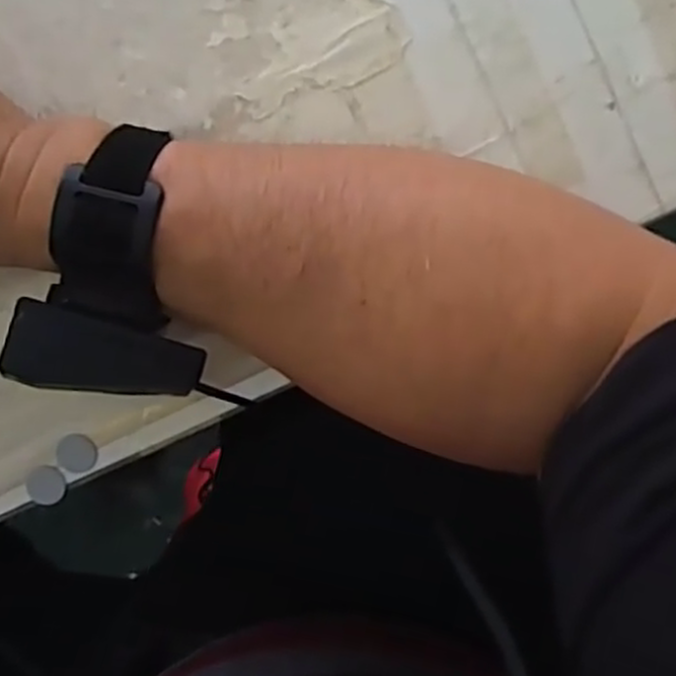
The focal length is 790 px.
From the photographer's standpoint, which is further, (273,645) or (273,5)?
(273,645)

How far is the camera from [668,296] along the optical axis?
0.792ft

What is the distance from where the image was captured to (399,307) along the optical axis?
0.254 m

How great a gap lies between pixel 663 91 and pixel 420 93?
9.6 cm

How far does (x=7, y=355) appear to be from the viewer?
0.282 m

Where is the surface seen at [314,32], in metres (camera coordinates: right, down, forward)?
(-0.010, -0.124, 0.319)

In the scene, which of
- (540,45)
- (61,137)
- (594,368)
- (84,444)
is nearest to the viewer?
(594,368)

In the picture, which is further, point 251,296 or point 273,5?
point 273,5

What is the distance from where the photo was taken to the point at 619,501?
0.228 metres

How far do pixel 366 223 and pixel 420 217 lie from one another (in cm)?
1.8

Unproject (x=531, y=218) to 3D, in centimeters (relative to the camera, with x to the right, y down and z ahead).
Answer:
(6.1, -3.8, 25.0)

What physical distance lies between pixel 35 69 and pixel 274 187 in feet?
0.449

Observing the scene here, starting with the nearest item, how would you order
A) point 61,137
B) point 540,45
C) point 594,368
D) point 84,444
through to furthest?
point 594,368
point 61,137
point 540,45
point 84,444

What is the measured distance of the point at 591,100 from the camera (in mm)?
316

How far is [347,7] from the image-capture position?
0.317m

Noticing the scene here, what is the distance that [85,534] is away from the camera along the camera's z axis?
3.505 ft

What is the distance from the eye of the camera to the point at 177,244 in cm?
26.7

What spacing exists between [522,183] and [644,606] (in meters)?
0.131

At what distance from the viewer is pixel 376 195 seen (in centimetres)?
26.0

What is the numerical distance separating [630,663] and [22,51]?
31.6cm

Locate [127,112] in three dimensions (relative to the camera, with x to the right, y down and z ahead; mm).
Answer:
(-87, -94, 323)

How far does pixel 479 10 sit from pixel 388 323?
144 mm

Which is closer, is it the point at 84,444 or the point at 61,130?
the point at 61,130
